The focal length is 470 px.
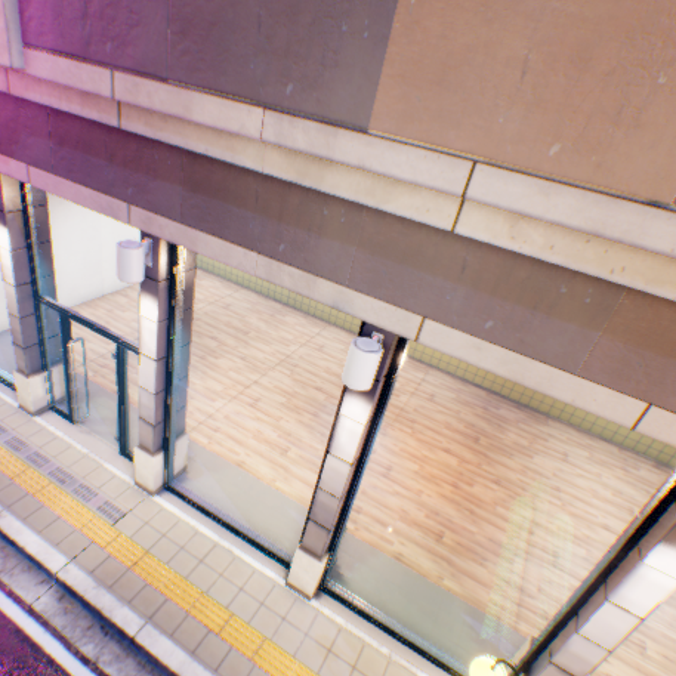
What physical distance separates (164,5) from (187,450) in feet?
21.4

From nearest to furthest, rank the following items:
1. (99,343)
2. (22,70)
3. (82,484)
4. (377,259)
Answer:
(377,259), (22,70), (82,484), (99,343)

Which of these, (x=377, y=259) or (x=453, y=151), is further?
(x=377, y=259)

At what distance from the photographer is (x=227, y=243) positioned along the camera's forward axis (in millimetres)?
4814

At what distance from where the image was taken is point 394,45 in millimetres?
3372

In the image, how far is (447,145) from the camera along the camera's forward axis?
11.4ft

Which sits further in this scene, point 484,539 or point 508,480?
point 508,480

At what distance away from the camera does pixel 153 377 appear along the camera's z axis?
6.17 metres

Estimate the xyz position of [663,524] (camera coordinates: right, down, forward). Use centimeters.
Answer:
(265, 155, 415)

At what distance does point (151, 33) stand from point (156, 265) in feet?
7.54

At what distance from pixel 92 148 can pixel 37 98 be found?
803 millimetres

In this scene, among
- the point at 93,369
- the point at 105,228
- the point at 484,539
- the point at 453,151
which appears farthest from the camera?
the point at 105,228

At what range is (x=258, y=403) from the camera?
32.2ft

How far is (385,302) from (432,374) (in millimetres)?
8453

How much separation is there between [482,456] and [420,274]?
7.01 metres

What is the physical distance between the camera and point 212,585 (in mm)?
6198

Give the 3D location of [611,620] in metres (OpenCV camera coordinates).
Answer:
(2.49, 2.62, 4.56)

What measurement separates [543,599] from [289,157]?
7.31 m

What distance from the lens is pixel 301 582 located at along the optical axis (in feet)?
20.7

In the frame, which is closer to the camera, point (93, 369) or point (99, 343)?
point (93, 369)

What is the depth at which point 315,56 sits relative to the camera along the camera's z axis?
3.61 meters

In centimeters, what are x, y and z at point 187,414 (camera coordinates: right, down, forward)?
(-298, 152, 897)

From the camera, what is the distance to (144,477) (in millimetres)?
7092
